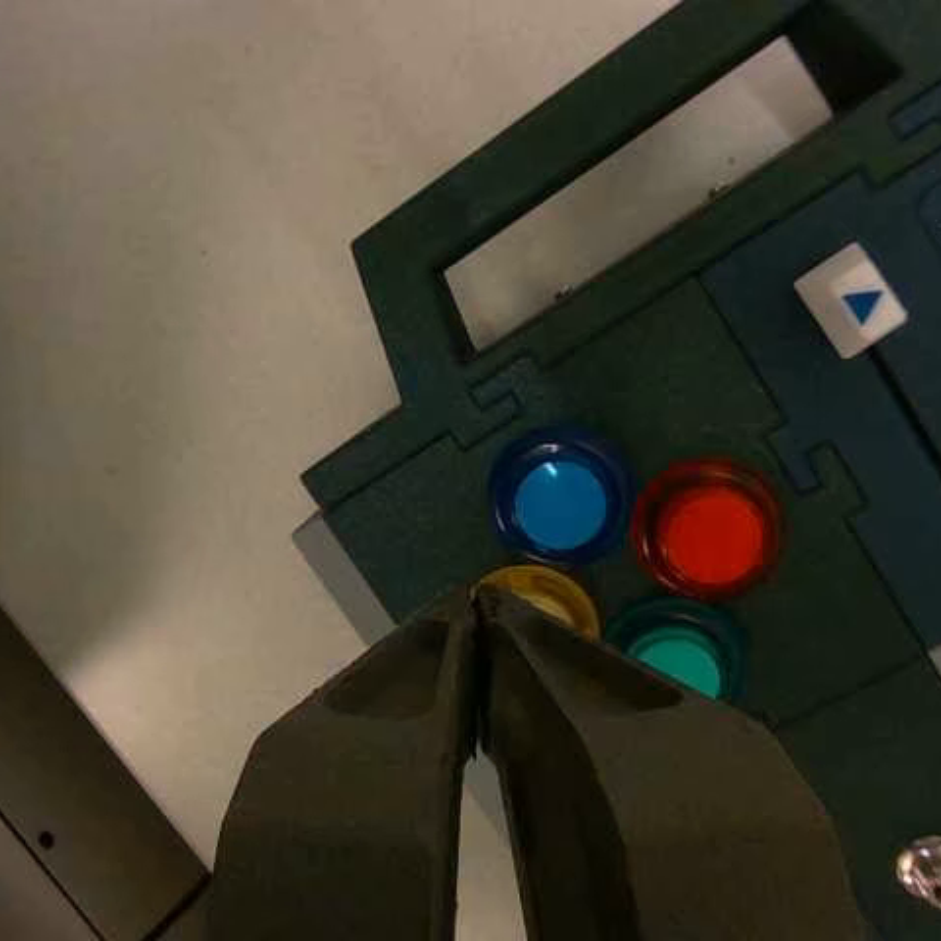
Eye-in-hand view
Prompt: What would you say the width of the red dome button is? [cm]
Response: Roughly 3.1 centimetres.

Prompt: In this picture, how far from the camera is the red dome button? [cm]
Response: Roughly 17.7 centimetres.

